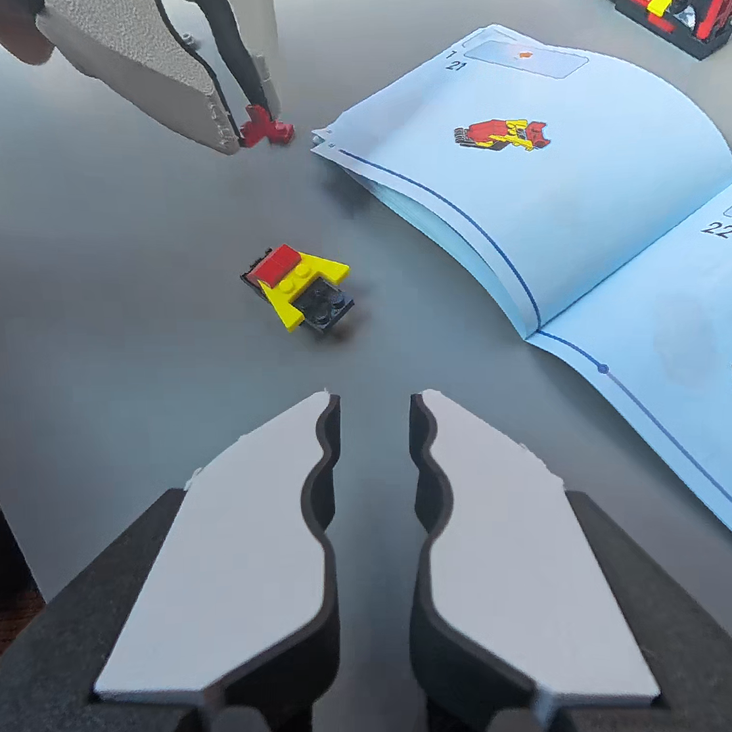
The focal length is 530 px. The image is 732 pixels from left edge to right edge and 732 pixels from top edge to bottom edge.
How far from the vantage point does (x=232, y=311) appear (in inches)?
8.35

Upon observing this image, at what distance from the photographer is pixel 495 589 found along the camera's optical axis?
7.1 cm

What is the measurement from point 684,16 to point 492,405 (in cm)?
18.7

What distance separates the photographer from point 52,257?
0.787 feet

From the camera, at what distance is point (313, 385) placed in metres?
0.191

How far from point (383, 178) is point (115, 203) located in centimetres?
12.5

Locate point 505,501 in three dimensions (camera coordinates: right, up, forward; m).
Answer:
(0.025, -0.025, 0.089)

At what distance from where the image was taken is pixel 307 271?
192 mm

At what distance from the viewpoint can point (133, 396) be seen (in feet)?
0.658

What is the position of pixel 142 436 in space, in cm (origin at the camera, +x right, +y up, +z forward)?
(-8.0, -2.8, 19.1)

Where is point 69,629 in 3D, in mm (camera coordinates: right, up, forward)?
(-39, -35, 65)

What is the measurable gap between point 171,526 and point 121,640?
21 mm

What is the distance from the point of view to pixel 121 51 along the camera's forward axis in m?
0.150

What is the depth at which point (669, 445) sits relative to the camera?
15.5cm

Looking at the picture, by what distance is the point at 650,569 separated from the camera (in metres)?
0.075
